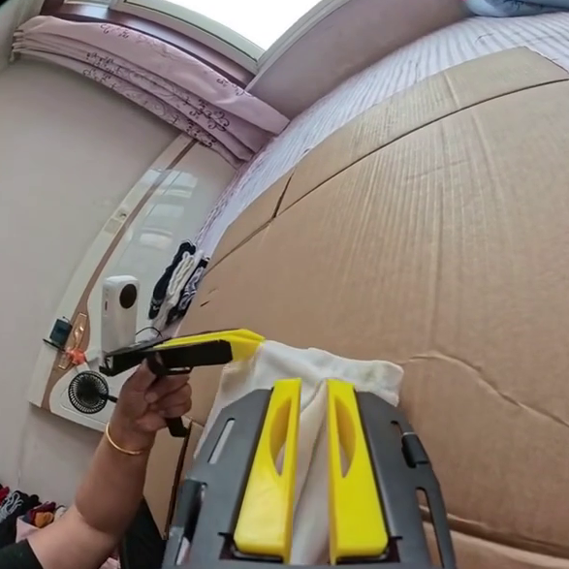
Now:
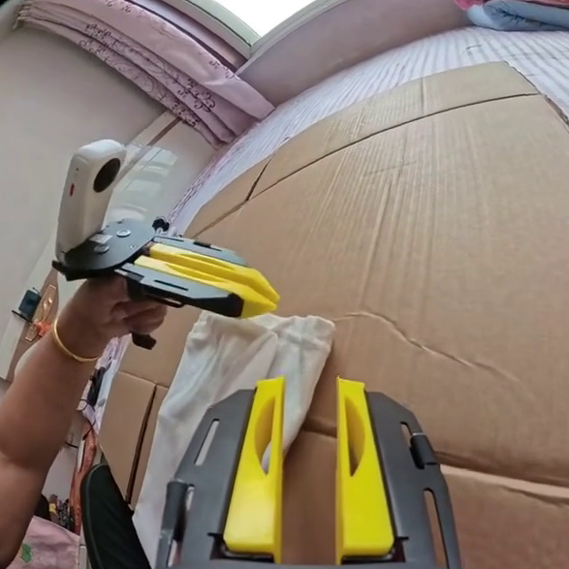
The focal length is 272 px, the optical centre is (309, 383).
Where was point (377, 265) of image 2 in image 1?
[445, 290]
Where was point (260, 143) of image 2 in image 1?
[280, 158]
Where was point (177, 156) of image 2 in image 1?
[198, 178]
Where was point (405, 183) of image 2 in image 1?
[459, 186]
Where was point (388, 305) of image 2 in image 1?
[467, 345]
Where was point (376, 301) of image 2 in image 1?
[451, 339]
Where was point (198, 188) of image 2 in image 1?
[222, 209]
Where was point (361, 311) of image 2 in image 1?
[432, 352]
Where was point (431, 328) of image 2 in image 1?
[528, 378]
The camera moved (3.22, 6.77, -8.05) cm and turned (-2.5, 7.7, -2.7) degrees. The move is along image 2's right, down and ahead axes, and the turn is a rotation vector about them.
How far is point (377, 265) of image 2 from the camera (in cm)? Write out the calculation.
Same point in image 1: (445, 290)
Lens distortion: too large to triangulate
Estimated depth ≈ 44.2 cm
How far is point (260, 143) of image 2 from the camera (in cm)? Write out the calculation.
Same point in image 1: (280, 158)
Lens distortion: too large to triangulate
Estimated depth ≈ 173.4 cm
